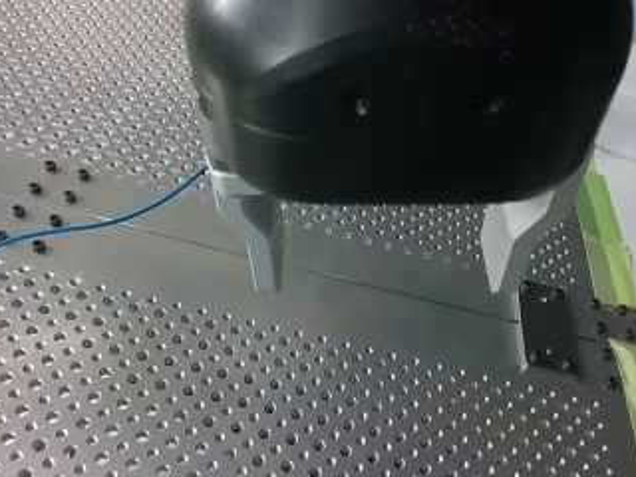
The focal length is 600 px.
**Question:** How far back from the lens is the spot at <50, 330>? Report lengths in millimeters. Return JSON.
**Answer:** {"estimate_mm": 447}

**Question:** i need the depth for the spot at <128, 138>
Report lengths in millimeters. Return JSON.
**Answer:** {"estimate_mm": 605}

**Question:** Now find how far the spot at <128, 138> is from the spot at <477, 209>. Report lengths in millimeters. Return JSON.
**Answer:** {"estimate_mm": 366}

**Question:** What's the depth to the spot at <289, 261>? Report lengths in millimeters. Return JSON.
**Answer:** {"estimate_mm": 540}

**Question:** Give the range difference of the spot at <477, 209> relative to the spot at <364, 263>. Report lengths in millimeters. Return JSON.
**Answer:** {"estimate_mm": 85}

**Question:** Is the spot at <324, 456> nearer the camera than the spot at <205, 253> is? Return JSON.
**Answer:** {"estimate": true}

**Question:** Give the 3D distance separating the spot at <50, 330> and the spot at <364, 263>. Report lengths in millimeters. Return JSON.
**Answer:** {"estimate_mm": 267}

